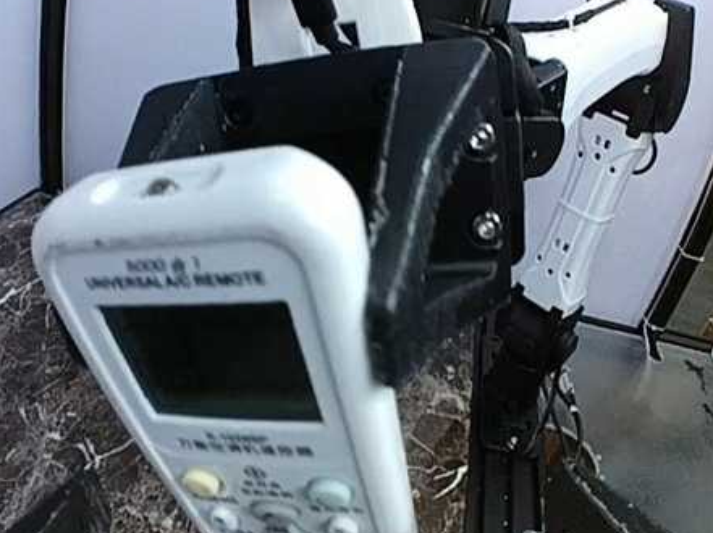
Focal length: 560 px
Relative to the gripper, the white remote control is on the left.
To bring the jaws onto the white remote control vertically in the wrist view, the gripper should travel 0.053 m up.
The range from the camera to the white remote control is 0.065 m.
